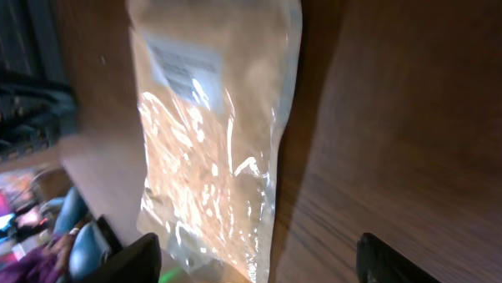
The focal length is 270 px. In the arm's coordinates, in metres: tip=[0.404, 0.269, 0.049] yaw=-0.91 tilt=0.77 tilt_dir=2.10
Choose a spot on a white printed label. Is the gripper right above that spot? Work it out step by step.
White printed label: pixel (187, 63)
Going straight down, the gripper lands at: (332, 195)
Gap right in the picture ≈ -0.101 m
Gap up in the picture ≈ 0.059 m
Picture right, in the arm's axes = (cos(yaw), sin(yaw)) = (cos(-0.91), sin(-0.91)) = (0.614, -0.790)
Picture up, in the arm's axes = (-sin(yaw), cos(yaw)) = (0.790, 0.614)
Move = gap right × picture right + gap up × picture up = -0.101 × (0.614, -0.790) + 0.059 × (0.790, 0.614) = (-0.015, 0.116) m
New position = tip + move = (0.404, 0.269) + (-0.015, 0.116) = (0.389, 0.385) m
Length of the move = √((-0.015)² + 0.116²) = 0.117 m
Lined up (within 0.02 m)? 0.117 ≥ 0.02, so no
